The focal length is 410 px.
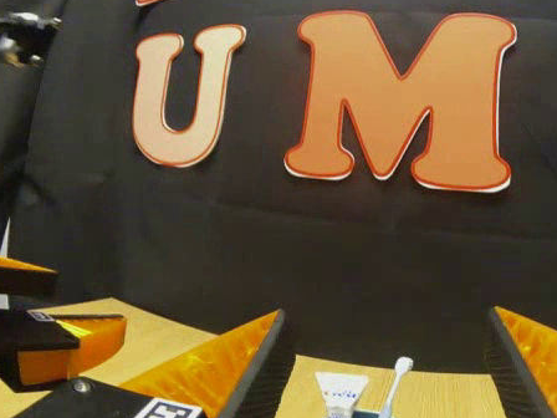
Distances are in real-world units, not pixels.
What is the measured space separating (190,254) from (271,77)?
44.3 centimetres

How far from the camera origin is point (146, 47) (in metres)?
0.83

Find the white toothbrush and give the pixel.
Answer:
(392, 397)

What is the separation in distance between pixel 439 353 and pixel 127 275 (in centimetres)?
73.0

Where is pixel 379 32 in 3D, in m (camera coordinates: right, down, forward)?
(0.164, -0.344, 0.603)

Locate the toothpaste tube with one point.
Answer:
[340,397]

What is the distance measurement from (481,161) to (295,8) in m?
0.48

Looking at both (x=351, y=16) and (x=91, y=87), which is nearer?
(x=351, y=16)

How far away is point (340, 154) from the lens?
2.166 feet

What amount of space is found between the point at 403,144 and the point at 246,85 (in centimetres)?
33.3

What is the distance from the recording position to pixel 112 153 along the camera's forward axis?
90.4cm

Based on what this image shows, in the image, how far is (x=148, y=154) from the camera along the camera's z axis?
0.86 meters

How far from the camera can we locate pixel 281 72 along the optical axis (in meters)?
0.70

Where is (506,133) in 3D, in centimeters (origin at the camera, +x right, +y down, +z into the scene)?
(35.1, -12.6, 52.7)

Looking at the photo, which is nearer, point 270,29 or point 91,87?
point 270,29

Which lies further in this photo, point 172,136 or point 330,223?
point 172,136

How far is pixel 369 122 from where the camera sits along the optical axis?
24.74 inches

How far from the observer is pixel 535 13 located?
47.1 centimetres

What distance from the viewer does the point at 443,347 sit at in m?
0.62
